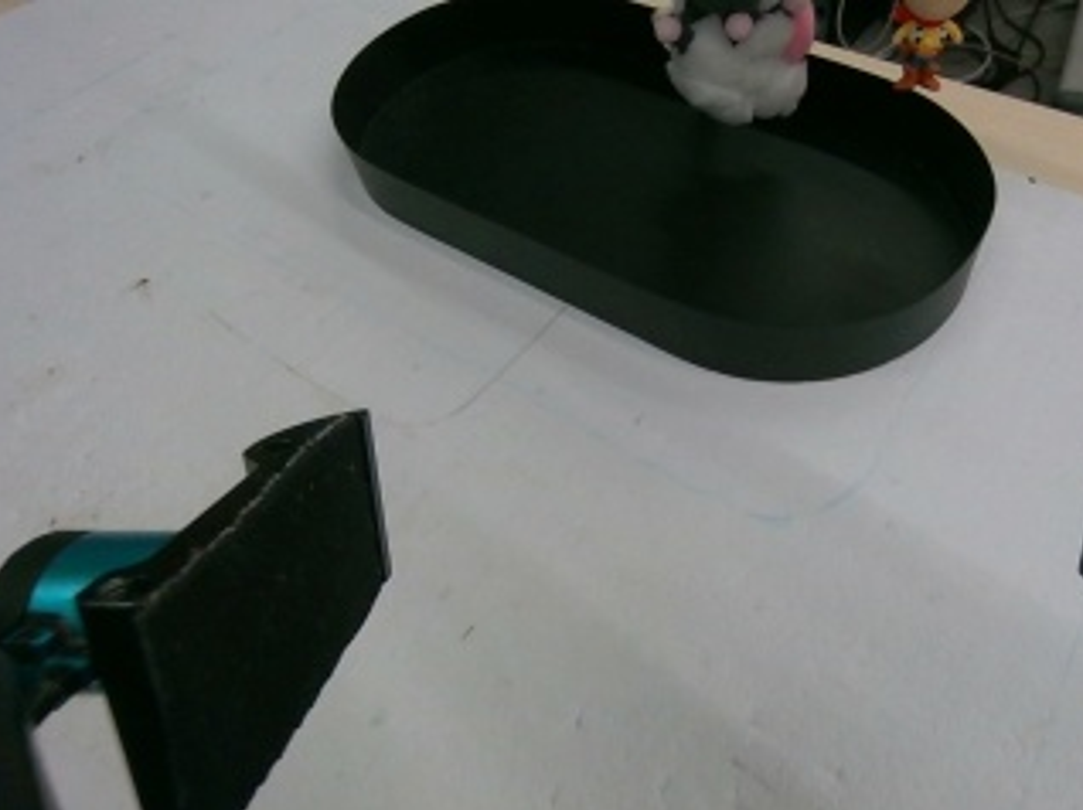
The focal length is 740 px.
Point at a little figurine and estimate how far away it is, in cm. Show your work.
Location: (737, 42)
Edges: (669, 62), (805, 62)
Apparent size = 805 - 669 = 136 px
Physical size ≈ 5.1 cm
Distance from the camera = focal length × physical size / apparent size = 740 × 5.1 / 136 = 27.7 cm
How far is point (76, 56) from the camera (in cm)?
42.9
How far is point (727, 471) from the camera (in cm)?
24.4
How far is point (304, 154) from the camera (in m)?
0.35
